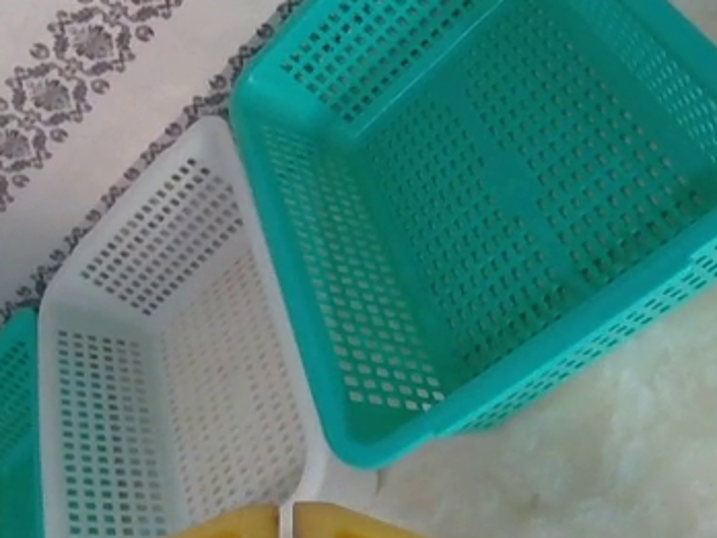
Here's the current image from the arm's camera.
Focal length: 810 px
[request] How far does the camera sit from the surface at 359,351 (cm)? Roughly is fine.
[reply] Roughly 49 centimeters.
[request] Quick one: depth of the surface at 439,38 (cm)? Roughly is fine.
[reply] Close to 63 centimeters.
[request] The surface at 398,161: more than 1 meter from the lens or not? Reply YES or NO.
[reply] NO.
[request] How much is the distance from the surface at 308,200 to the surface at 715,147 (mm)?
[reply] Somewhere around 263 millimeters.
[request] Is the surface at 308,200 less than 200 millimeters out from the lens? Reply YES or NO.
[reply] NO.
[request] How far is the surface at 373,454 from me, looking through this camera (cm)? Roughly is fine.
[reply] Estimated at 41 centimeters.
